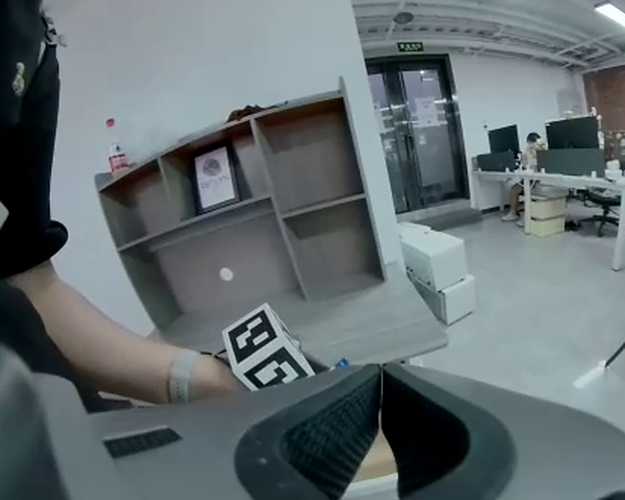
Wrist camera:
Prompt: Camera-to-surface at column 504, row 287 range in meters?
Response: about 1.41 m

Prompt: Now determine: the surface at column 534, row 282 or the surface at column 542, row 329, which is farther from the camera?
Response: the surface at column 534, row 282

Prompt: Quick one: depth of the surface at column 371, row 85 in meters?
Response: about 2.99 m

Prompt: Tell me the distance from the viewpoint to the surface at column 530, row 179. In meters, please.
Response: about 1.82 m

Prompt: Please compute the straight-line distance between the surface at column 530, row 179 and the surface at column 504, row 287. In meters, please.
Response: about 1.55 m

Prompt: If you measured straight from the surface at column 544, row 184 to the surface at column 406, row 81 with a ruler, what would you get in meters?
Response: about 2.52 m

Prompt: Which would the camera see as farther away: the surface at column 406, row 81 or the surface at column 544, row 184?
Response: the surface at column 406, row 81

